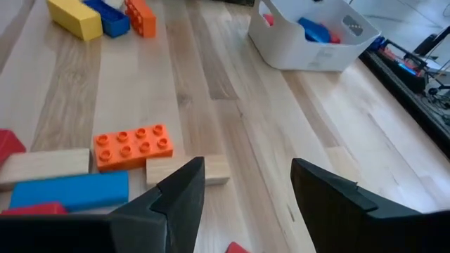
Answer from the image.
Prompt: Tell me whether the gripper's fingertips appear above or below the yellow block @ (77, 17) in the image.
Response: The gripper's fingertips appear below the yellow block @ (77, 17) in the image.

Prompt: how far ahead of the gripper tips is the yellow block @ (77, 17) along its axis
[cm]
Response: The yellow block @ (77, 17): 21.2 centimeters.

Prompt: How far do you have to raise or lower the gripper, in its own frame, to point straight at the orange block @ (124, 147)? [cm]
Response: Move 2.9 centimeters down.

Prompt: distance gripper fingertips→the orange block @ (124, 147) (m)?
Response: Approximately 0.133 meters.

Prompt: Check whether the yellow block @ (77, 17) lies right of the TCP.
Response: No.

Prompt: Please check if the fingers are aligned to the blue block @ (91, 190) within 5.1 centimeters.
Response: No.

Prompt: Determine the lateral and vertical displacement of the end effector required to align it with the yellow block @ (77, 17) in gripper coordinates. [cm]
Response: Shift 19.7 centimeters left and 8.5 centimeters up.

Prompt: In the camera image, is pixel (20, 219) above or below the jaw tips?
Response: Pixel (20, 219) appears below the jaw tips in the camera image.

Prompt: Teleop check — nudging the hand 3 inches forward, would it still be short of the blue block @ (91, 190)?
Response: No.

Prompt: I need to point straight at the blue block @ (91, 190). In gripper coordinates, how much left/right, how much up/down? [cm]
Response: Shift 11.6 centimeters left and 5.1 centimeters down.

